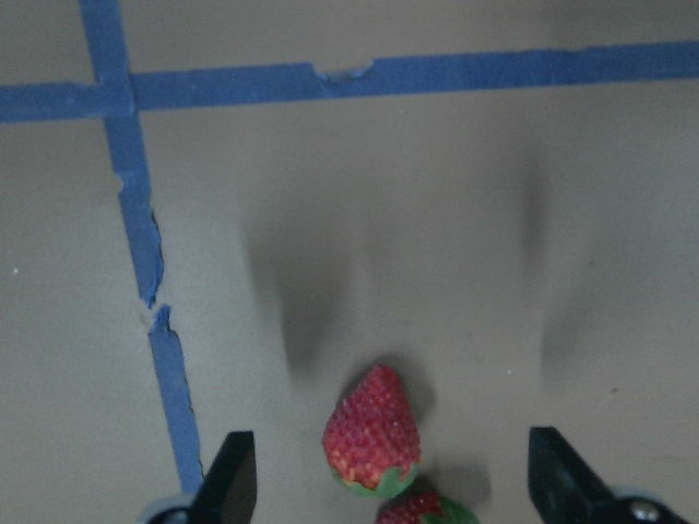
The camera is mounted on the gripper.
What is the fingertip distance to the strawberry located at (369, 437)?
0.010 m.
